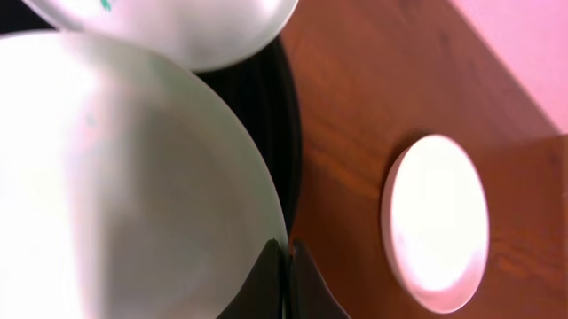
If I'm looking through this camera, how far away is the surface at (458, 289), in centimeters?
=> 32.5
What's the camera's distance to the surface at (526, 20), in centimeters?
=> 40.6
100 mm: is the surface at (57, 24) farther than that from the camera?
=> yes
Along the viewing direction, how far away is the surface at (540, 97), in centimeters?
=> 51.8
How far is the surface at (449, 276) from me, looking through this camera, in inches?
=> 12.9
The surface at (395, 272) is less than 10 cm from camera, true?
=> no
